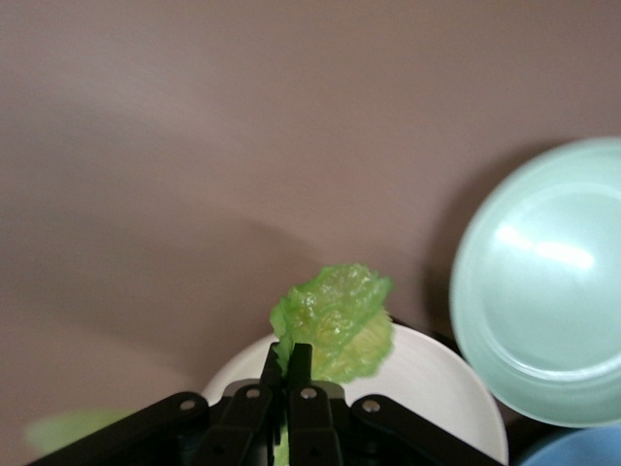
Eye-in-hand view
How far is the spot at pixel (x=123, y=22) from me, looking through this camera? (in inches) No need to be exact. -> ~10 in
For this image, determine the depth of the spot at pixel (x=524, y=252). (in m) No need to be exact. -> ~0.26 m
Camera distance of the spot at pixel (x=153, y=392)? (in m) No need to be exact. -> ~0.28 m
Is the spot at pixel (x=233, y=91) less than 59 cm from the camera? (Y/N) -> Y
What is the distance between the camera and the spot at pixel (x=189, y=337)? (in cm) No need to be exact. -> ~27 cm
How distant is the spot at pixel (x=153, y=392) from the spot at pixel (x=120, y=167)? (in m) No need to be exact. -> ~0.17 m
